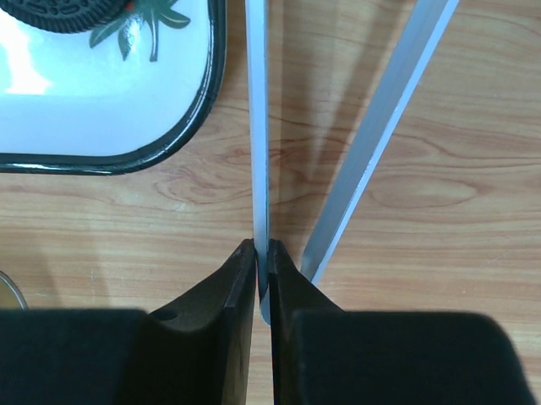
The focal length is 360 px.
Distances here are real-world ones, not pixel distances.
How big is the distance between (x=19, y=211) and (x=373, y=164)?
144 mm

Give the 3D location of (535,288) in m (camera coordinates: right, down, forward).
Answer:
(0.130, 0.042, 0.173)

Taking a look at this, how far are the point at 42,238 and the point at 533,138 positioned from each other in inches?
8.05

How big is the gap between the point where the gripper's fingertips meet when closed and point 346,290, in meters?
0.05

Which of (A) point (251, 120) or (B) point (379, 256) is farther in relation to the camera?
(B) point (379, 256)

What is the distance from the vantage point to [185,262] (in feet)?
0.54

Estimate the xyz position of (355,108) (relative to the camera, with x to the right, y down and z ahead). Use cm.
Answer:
(3.1, -3.4, 13.0)

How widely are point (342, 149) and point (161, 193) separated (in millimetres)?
74

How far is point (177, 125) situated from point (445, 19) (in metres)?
0.09

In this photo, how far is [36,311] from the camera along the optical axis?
0.113ft

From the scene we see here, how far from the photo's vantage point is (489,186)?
14.5cm

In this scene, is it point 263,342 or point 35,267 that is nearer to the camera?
point 35,267

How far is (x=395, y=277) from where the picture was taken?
170 mm

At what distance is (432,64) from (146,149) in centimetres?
10.0

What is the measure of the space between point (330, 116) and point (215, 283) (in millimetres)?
73

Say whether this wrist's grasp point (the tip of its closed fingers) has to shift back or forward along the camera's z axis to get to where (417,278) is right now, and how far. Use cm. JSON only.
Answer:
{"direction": "forward", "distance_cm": 2.0}

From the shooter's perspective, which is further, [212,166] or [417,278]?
[417,278]

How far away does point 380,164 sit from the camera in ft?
0.46

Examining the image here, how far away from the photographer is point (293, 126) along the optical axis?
133 millimetres

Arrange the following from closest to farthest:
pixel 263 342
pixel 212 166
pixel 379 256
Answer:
pixel 212 166
pixel 379 256
pixel 263 342

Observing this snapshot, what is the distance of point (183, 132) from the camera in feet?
0.38

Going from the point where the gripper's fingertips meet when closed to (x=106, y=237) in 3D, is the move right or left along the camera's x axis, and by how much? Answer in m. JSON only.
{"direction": "left", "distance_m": 0.068}

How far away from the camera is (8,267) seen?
16.6cm

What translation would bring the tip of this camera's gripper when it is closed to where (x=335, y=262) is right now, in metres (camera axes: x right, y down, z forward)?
(0.033, 0.009, 0.016)

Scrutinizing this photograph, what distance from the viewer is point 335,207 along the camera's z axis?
0.15 metres

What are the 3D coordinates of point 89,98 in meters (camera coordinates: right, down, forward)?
(-0.062, -0.036, 0.124)

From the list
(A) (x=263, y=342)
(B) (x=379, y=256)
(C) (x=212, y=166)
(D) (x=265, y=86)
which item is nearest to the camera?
(D) (x=265, y=86)
